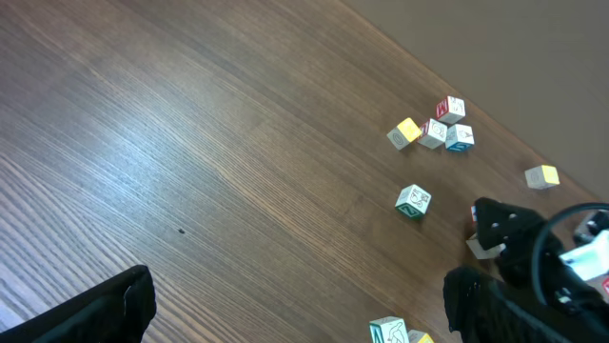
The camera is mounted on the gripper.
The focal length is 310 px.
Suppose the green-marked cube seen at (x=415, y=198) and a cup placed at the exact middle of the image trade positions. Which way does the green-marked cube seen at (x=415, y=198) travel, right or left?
left
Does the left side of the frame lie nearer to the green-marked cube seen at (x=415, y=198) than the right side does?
no
